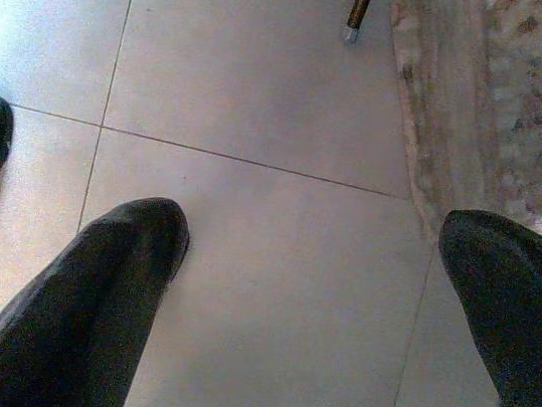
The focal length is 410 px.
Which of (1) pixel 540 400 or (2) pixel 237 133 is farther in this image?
(2) pixel 237 133

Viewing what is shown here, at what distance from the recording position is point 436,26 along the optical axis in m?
0.645

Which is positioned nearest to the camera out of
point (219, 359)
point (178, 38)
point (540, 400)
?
point (540, 400)

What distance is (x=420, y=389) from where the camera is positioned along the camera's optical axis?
2.400ft

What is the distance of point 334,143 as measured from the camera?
0.660 metres

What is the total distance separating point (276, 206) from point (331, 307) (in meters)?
0.195

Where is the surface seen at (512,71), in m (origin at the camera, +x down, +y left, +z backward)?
(-0.221, -0.405, -0.667)

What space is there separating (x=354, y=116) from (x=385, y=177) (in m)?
0.115

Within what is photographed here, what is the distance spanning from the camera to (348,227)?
680mm

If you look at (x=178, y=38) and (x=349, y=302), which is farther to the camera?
(x=349, y=302)

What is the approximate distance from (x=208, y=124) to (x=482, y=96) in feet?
1.496

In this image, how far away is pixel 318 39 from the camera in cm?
63.2

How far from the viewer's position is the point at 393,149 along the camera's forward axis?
67.5cm

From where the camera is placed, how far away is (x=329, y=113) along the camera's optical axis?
65.2cm

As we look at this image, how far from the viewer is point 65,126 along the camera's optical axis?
0.611 m

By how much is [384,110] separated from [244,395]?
0.527m

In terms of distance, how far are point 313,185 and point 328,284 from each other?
0.554 feet

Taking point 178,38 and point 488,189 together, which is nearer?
point 178,38

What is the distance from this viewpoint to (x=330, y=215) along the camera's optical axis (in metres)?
0.674

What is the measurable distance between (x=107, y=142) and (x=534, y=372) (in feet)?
2.085

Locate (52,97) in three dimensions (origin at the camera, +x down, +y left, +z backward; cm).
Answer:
(-15.8, 32.5, -60.4)

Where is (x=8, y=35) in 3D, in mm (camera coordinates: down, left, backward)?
(-244, 382, -587)

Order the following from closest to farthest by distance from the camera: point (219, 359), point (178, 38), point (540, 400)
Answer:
1. point (540, 400)
2. point (178, 38)
3. point (219, 359)
